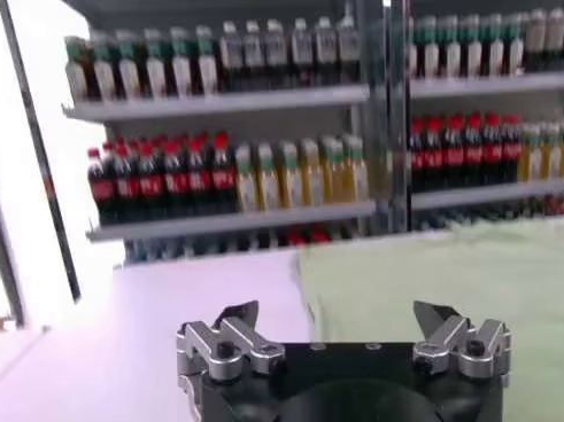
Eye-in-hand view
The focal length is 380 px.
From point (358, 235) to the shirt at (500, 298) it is 90.6 cm.
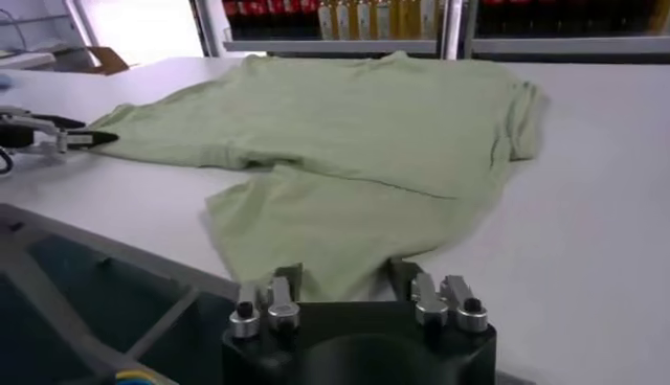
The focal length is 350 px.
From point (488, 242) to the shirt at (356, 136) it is 21.0 cm.
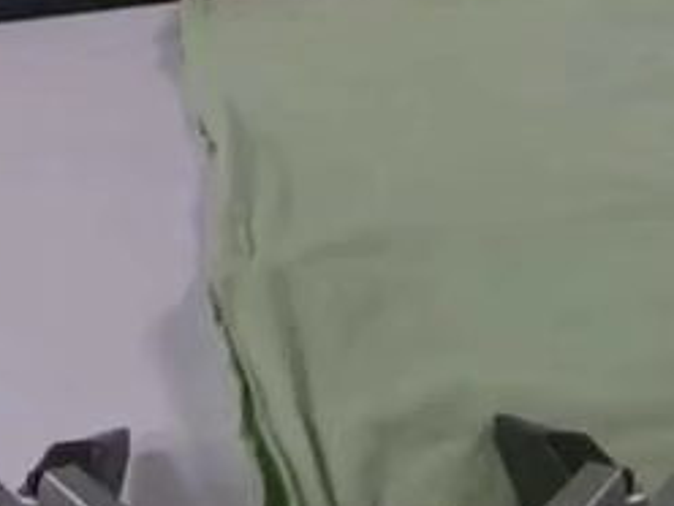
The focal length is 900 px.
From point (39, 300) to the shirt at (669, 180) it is 22.7 cm.
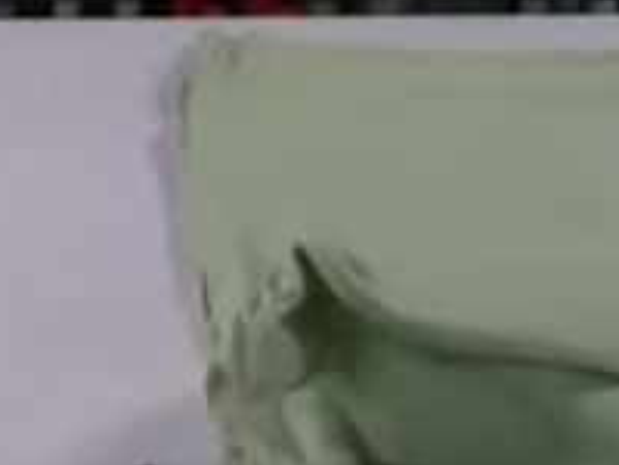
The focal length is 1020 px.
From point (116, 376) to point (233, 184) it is 10.5 cm.
